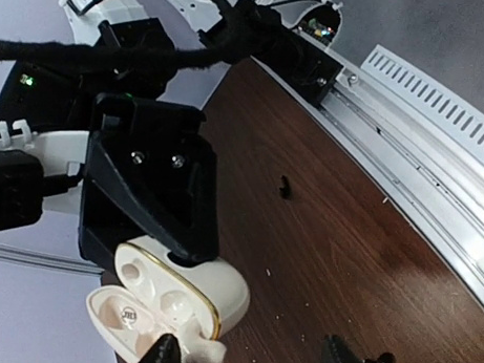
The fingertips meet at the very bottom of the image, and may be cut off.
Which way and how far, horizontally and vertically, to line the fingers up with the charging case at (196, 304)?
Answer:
Left by 1.7 cm; up by 0.2 cm.
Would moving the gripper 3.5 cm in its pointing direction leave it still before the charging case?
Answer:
No.
